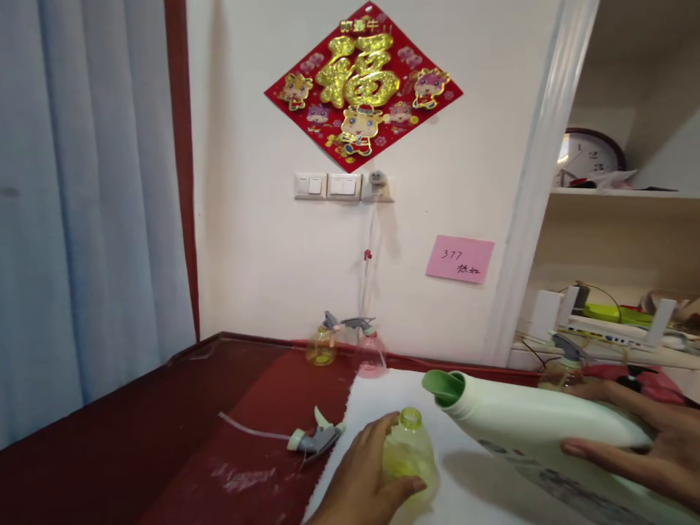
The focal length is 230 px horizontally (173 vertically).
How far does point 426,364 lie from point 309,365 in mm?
305

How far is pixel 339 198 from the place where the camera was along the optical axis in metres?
0.573

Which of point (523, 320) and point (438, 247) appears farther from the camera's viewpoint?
point (523, 320)

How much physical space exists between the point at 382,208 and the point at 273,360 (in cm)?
59.3

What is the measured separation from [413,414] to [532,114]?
2.491 ft

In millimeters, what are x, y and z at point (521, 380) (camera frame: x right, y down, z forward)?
(441, 398, 557)

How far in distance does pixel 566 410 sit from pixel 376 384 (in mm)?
395

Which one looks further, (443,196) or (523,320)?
(523,320)

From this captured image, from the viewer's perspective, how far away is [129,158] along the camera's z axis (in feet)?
1.479

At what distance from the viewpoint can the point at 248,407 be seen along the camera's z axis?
17.81 inches

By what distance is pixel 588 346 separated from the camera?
1.949 ft

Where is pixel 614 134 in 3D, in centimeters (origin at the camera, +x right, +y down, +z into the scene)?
(132.0, -84.5, 104.4)

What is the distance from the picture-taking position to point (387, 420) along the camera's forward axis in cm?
31.4

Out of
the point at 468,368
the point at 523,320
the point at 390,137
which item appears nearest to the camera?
the point at 390,137

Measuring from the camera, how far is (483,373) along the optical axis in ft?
1.866

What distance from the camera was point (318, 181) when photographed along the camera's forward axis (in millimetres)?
570

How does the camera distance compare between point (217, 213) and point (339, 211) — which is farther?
point (217, 213)

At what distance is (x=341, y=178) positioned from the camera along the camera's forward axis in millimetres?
556

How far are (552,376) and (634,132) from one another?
1.024m

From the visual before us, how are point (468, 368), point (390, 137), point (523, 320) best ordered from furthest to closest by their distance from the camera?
point (523, 320), point (468, 368), point (390, 137)

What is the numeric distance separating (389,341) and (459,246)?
0.389m

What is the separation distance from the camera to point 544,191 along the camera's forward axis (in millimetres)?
479

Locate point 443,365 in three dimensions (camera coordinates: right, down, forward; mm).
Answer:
(250, 360, 592)
